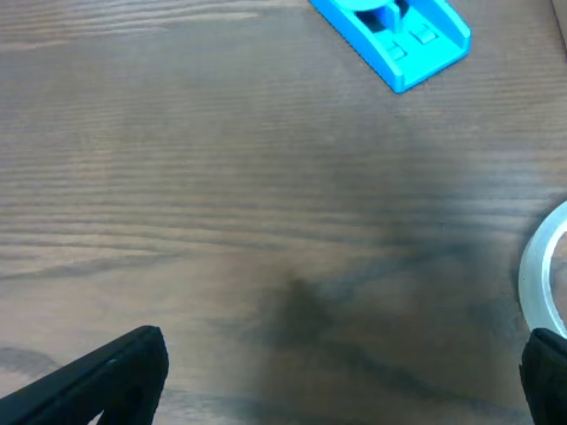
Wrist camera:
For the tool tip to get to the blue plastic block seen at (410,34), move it 42 mm right, 67 mm up and 181 mm forward.
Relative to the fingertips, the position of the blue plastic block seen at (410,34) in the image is higher.
